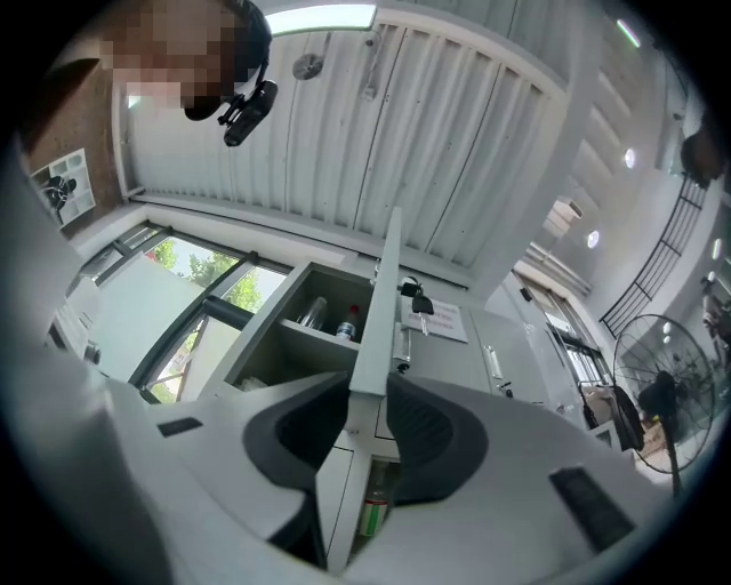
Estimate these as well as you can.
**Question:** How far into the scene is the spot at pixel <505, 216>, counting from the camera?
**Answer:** 1.16 metres

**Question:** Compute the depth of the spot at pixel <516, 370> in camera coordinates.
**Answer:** 0.41 metres

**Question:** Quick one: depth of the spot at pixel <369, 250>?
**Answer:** 1.50 metres

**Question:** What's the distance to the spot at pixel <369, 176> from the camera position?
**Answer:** 1.28 metres

